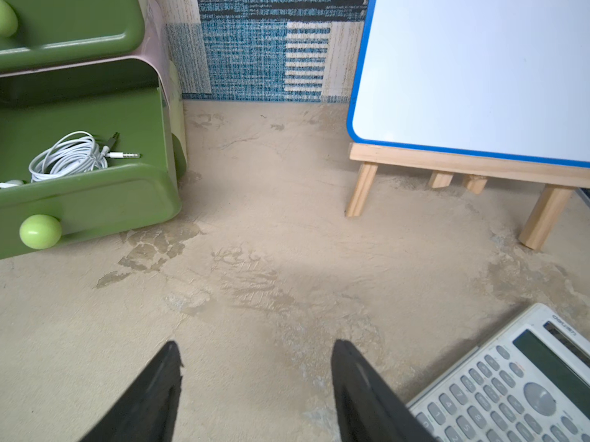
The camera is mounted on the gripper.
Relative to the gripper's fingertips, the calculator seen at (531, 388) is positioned 7.9 inches to the right, 4.2 inches down and 2.1 inches forward.
